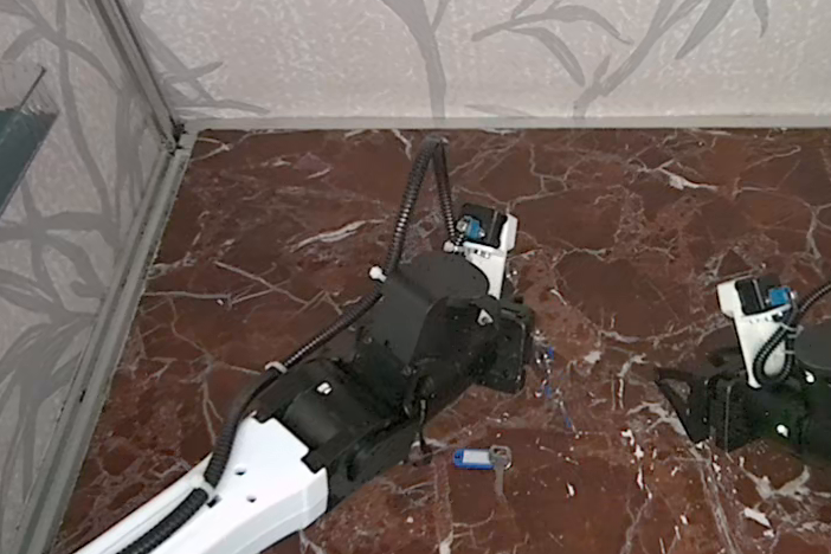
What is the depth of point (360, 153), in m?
1.225
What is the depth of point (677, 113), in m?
1.276
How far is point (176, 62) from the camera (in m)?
1.196
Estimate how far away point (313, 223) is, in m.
1.134
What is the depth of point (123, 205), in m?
1.187
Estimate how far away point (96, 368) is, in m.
1.032
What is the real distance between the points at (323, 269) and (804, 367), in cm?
64.5
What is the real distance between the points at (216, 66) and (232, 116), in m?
0.096
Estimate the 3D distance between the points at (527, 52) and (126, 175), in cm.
57.5
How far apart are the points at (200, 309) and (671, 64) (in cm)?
69.6
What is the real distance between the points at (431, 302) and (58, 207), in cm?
69.1
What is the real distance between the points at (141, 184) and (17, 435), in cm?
40.4
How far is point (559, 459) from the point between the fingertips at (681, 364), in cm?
19.1
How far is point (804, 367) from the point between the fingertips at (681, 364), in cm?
19.8
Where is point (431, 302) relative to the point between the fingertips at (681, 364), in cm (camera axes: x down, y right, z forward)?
-9.1, -20.2, -27.5
